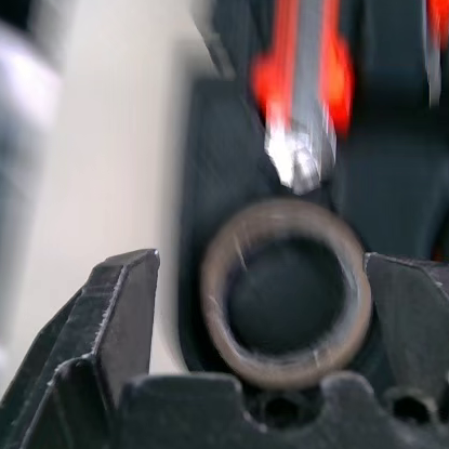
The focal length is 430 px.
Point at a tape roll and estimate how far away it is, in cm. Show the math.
Position in the image: (285, 293)
Endpoints: (271, 201), (299, 387)
Apparent size = √((299 - 271)² + (387 - 201)²) = 188 px
Actual size ≈ 5.4 cm
Depth = focal length × actual size / apparent size = 430 × 5.4 / 188 = 12.4 cm
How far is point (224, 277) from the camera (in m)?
0.128
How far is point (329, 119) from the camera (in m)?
0.129
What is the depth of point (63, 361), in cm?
5.8
